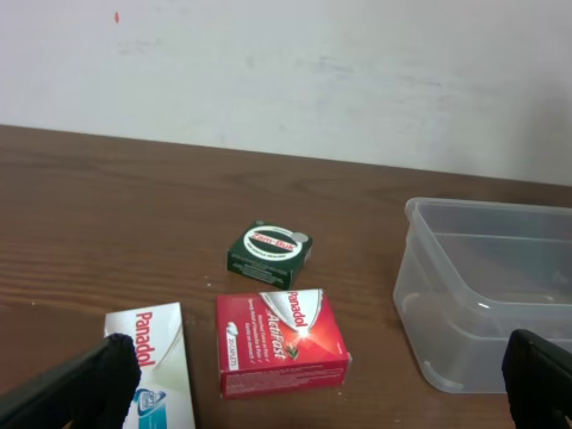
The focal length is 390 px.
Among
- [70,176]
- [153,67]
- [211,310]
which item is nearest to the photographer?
[211,310]

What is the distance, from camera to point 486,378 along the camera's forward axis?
0.894 ft

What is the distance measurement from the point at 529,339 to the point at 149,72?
22.89 inches

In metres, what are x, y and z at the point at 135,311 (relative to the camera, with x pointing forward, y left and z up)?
(0.284, 0.107, -0.070)

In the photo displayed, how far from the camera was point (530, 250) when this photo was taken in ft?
1.175

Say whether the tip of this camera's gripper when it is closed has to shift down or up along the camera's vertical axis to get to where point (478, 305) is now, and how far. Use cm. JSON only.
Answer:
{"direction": "down", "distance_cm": 2.3}

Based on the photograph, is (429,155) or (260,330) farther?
(429,155)

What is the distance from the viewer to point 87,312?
0.314 m

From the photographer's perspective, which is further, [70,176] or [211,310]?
[70,176]

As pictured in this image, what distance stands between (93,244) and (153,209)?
0.081 m

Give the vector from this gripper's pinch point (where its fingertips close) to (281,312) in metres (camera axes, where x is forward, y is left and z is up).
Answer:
(0.196, 0.008, -0.040)

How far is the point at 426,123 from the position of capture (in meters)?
0.589

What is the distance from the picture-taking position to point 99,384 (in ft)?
0.271

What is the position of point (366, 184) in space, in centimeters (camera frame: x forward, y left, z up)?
(56.3, -11.9, 4.5)

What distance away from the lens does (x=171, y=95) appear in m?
0.573

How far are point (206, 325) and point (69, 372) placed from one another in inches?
9.73

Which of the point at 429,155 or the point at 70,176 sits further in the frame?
the point at 429,155

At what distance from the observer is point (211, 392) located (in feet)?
0.867

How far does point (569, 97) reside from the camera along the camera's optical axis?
56.5 centimetres

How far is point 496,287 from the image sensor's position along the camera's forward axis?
0.380 meters

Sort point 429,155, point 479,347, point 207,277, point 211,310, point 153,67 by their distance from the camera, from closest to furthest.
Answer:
point 479,347 < point 211,310 < point 207,277 < point 153,67 < point 429,155

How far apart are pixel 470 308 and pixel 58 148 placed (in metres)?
0.557

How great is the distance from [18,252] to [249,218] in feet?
0.728

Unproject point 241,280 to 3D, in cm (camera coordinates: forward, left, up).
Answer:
(36.4, 4.1, -6.1)

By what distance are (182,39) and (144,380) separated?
1.483 feet

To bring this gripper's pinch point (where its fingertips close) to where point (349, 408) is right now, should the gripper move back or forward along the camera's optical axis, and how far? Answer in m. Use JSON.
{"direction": "forward", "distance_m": 0.168}

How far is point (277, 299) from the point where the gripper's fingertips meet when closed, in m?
0.211
